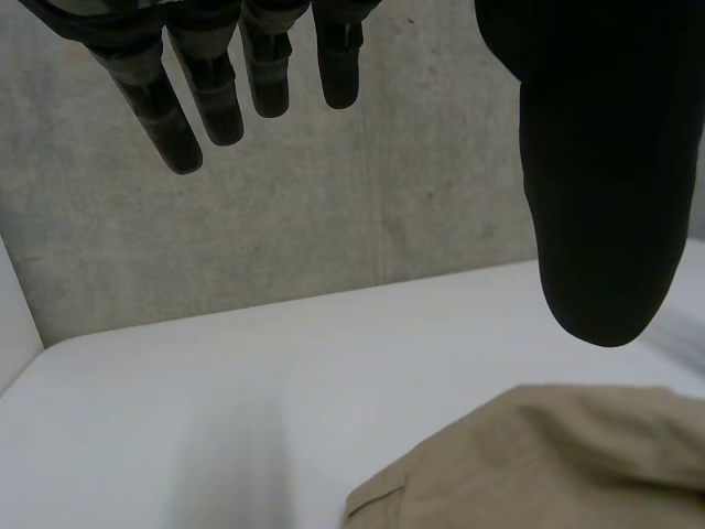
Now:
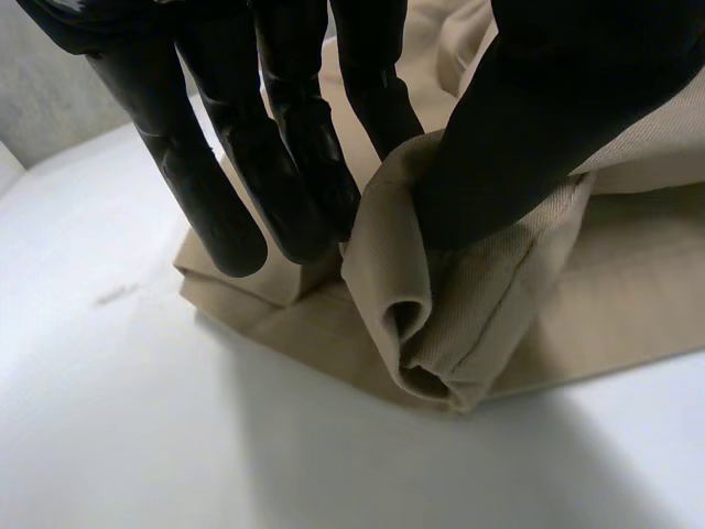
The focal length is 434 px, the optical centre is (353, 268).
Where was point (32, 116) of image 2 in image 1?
[73, 299]
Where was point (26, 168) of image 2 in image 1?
[46, 345]
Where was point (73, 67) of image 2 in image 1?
[130, 267]
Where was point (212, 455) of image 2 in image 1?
out of view
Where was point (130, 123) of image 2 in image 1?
[164, 324]
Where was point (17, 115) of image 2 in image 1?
[59, 296]
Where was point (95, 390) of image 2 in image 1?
out of view
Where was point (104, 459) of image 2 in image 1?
out of view
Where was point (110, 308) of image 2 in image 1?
out of view
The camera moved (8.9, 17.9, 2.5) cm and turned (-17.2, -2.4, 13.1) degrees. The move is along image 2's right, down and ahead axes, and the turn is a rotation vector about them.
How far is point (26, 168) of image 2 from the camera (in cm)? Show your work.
Match in image 1: (46, 345)
Lens distortion: small
Corrected for the turn = (46, 345) rotated by (17.2, 2.4, -13.1) degrees = (90, 276)
Disparity in y = 276 - 168 = 108 px
Pixels from centre = 276 - 268 = 8 px
Depth = (focal length · move down - pixels from centre · move ahead) / disparity = (434 · 17.9 - 8 · 2.5) / 108 = (7768.6 - 20) / 108 = 7748.6 / 108 = 71.7 cm
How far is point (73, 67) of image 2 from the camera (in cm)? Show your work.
Match in image 1: (130, 267)
Lens distortion: small
Corrected for the turn = (130, 267) rotated by (17.2, 2.4, -13.1) degrees = (137, 186)
Disparity in y = 186 - 67 = 119 px
Pixels from centre = 186 - 268 = -82 px
Depth = (focal length · move down - pixels from centre · move ahead) / disparity = (434 · 17.9 - (-82) · 2.5) / 119 = (7768.6 - (-205)) / 119 = 7973.6 / 119 = 67.0 cm
